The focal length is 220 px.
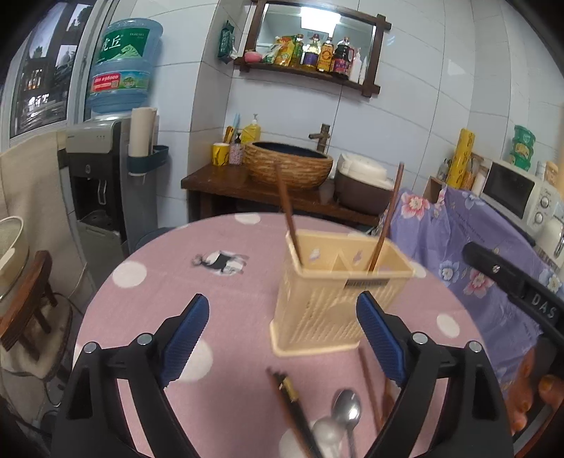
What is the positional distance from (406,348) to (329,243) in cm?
19.2

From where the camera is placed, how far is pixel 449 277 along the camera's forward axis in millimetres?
776

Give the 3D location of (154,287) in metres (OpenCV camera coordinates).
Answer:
(-0.216, 0.085, 0.311)

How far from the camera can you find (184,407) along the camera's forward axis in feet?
0.55

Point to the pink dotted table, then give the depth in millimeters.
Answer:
[158, 282], 325 millimeters

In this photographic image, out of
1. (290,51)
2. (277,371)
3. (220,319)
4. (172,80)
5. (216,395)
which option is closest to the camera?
(216,395)

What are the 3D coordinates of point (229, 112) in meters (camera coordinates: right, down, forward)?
(-0.295, -0.688, 1.033)

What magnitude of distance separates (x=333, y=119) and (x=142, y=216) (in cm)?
106.4

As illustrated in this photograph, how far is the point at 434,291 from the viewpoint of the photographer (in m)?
0.43

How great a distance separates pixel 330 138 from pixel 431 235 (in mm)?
723

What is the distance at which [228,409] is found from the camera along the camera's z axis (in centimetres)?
18.2

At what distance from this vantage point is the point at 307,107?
1003 mm

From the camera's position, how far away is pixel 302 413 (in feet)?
0.61

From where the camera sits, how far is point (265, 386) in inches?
8.58

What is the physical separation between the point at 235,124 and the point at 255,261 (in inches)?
35.62

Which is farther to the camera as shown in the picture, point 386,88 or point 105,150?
point 386,88

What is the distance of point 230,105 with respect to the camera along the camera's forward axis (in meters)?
1.01

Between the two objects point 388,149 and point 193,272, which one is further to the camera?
point 388,149
